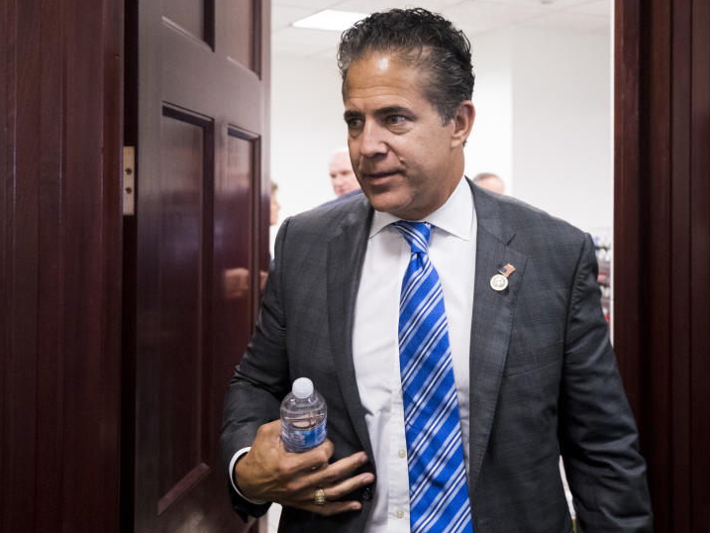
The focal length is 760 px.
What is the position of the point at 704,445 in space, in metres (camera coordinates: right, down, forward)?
(0.58, 0.30, 1.27)

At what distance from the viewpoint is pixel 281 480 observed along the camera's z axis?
1.11 meters

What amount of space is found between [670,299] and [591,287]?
0.19 metres

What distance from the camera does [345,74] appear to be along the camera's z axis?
1212 millimetres

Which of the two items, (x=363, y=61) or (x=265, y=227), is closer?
(x=363, y=61)

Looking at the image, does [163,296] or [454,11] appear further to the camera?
[454,11]

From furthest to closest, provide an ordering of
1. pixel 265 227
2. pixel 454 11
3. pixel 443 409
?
pixel 454 11 → pixel 265 227 → pixel 443 409

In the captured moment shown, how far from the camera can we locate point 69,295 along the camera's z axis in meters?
1.16

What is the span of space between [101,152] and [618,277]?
914 mm

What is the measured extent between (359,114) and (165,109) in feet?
1.41

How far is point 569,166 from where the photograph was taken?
624 centimetres

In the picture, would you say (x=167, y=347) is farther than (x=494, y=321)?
Yes

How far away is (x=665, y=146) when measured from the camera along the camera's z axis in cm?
131

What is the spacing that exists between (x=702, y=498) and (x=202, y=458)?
99cm

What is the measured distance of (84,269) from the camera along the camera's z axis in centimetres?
116

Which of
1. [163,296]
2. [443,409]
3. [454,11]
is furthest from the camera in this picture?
[454,11]

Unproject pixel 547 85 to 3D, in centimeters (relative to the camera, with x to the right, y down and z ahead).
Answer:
(156, -147, 616)

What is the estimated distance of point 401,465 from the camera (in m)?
1.15

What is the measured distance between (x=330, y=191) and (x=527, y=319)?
644 centimetres

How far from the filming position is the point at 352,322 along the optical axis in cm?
121

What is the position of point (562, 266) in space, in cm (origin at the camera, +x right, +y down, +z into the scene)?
(33, 0, 121)

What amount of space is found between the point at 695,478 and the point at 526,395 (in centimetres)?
37

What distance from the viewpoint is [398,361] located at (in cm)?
118
